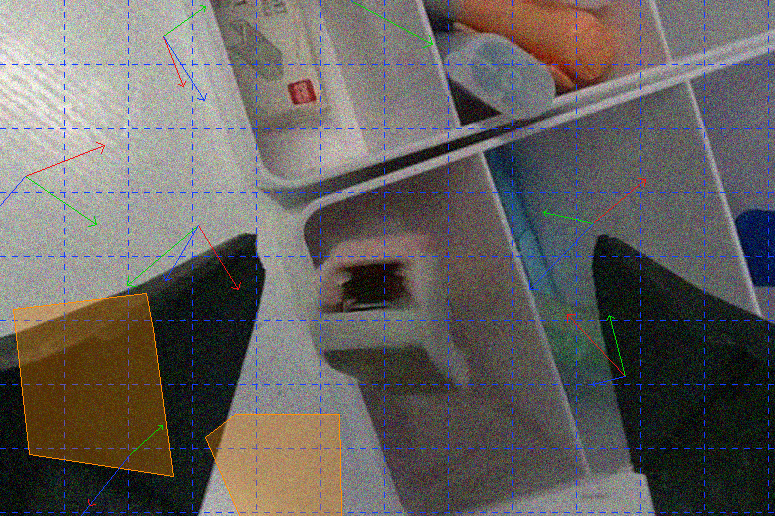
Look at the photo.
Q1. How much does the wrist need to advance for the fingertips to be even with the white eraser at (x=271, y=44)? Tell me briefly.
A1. 8.8 centimeters more.

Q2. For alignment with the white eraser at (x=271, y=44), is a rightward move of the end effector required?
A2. no

